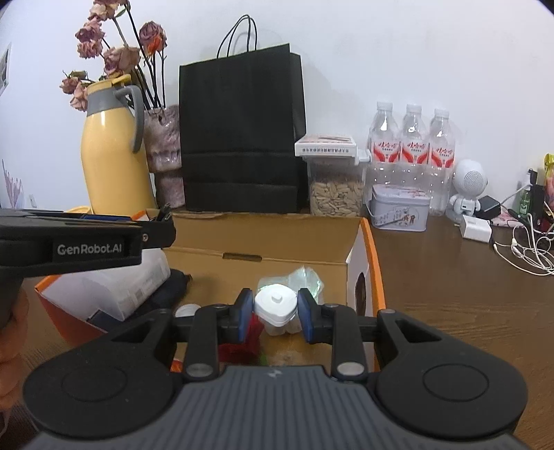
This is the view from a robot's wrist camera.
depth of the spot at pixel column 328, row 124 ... 51.5 cm
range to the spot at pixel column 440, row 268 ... 31.5 cm
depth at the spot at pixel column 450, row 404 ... 3.6 cm
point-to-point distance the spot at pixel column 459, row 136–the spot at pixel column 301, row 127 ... 35.4 cm
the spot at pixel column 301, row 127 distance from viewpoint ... 46.8 cm
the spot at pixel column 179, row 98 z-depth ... 46.8 cm
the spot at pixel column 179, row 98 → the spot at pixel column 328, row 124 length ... 32.3 cm
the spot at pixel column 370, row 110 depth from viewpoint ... 47.7 cm
